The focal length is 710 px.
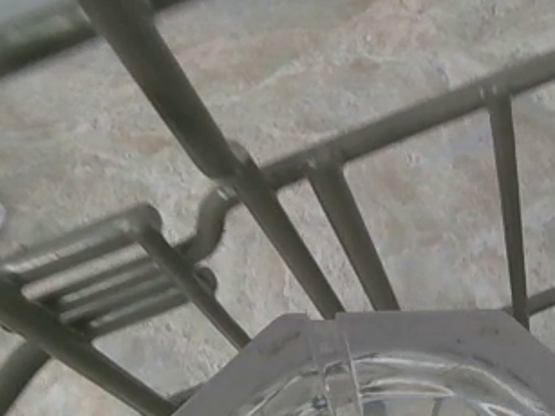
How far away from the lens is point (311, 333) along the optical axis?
0.10 m

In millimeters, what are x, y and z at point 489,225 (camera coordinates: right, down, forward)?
(84, 7, 272)

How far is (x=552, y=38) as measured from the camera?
1.039 ft

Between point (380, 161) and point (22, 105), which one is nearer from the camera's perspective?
point (380, 161)

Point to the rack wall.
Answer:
(523, 205)

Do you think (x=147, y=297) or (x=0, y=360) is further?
(x=0, y=360)

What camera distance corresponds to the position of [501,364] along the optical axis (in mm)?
89

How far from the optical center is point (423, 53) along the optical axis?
337 millimetres

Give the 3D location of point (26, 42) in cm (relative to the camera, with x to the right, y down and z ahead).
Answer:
(-2.4, -1.6, 7.2)

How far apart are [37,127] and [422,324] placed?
1.085 feet

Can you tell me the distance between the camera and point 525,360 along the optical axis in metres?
0.09

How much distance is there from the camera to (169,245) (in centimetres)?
11.6

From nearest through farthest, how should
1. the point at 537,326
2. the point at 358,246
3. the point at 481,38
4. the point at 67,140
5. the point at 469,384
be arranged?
the point at 469,384 → the point at 358,246 → the point at 537,326 → the point at 481,38 → the point at 67,140

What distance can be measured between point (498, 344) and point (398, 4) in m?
0.30

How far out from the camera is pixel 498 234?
10.56 inches

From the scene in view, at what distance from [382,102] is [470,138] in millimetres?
48

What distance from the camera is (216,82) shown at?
1.209ft

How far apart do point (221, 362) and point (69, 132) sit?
0.545 feet
